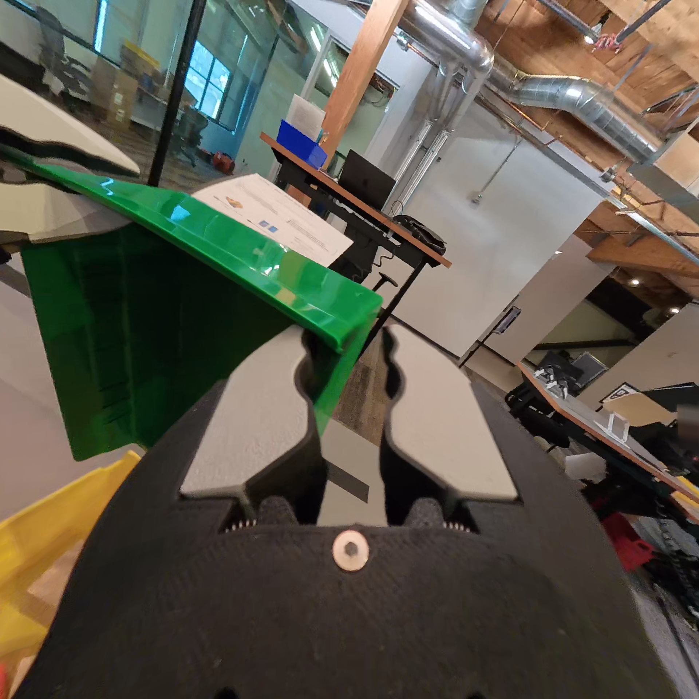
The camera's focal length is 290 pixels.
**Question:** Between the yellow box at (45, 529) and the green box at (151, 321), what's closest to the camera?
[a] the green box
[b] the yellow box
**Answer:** a

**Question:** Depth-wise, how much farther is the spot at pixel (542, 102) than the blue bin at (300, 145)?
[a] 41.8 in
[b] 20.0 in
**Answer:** a

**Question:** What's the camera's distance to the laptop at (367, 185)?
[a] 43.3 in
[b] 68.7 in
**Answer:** b

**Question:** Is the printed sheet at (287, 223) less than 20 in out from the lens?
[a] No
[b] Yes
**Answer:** a

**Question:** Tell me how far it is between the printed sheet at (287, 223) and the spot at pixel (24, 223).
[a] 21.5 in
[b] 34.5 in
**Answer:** a

